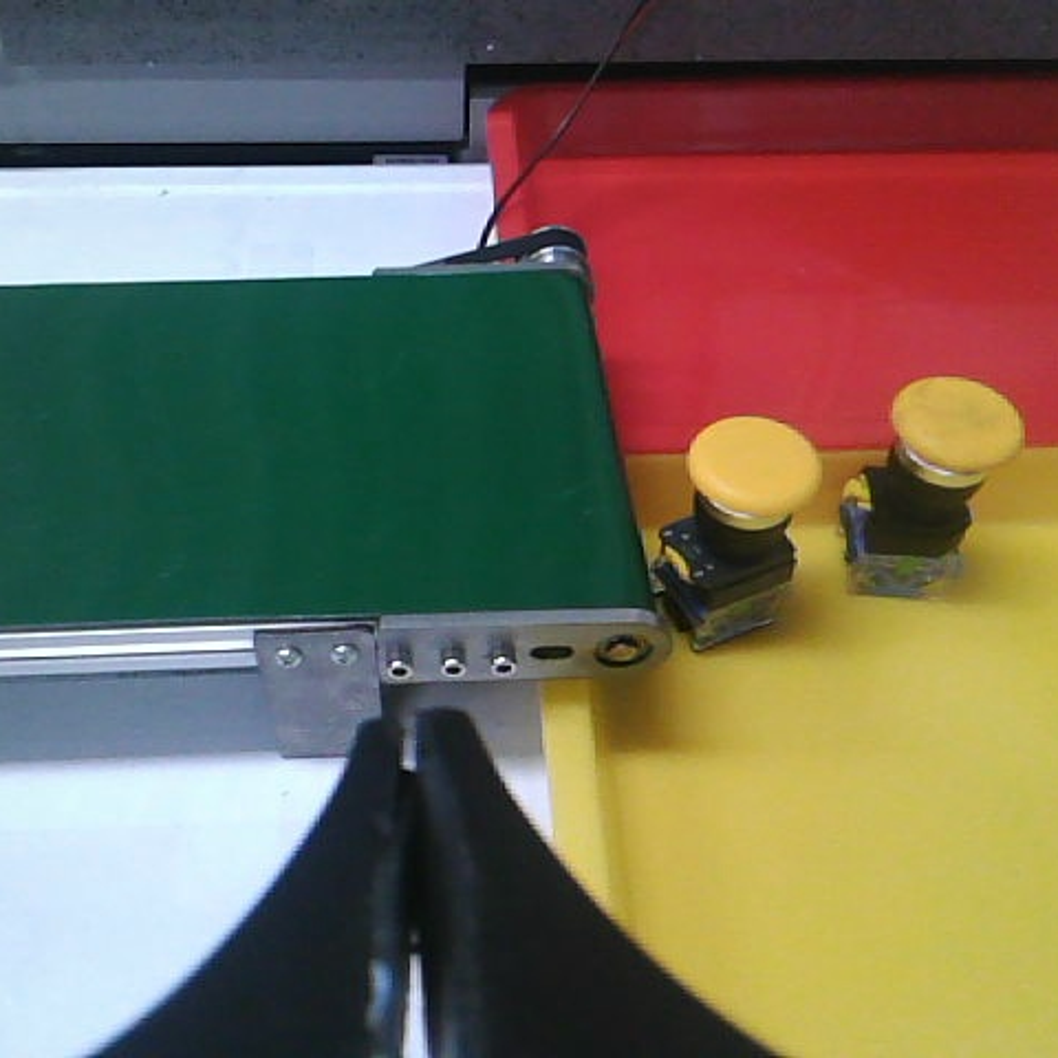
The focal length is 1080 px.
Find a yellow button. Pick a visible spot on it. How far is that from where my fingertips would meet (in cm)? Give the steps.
Where the fingertips would meet: at (436, 801), depth ≈ 11.7 cm
Yellow button: at (752, 463), depth ≈ 31.7 cm
Forward = object depth - fingertip depth = 31.7 - 11.7 = 20.0 cm
Right of the fingertips ≈ 9.7 cm
Down from the fingertips ≈ -4.3 cm
Total distance = √(forward² + right² + down²) = √(20.0² + 9.7² + (-4.3)²) = 22.6 cm
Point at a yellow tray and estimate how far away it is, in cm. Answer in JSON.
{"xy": [849, 814], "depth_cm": 32.5}
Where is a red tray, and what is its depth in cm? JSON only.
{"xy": [810, 243], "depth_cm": 51.1}
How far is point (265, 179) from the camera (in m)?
0.56
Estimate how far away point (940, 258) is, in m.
0.50
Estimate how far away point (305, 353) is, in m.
0.36
